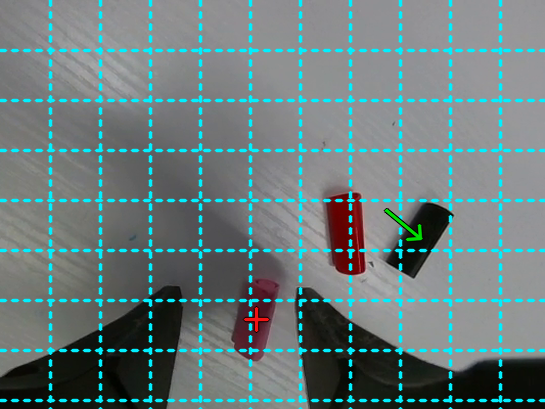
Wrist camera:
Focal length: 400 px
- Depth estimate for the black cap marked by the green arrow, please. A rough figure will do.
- 160 millimeters
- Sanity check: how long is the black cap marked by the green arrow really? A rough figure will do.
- 30 millimeters
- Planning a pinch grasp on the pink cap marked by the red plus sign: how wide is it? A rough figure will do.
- 14 millimeters
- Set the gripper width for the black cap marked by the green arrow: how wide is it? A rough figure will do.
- 13 millimeters
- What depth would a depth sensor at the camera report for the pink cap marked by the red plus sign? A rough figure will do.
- 156 millimeters
